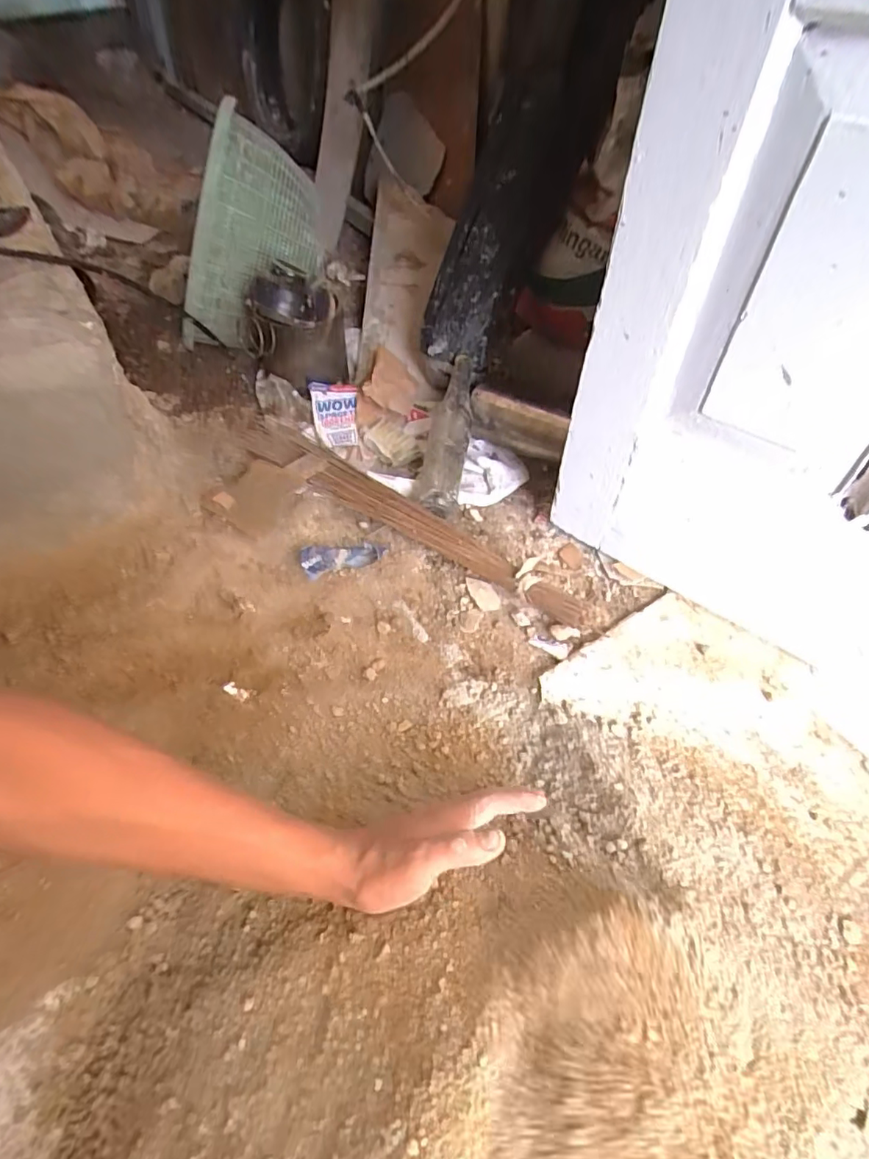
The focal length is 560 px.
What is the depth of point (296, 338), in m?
0.838
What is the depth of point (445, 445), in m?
0.776
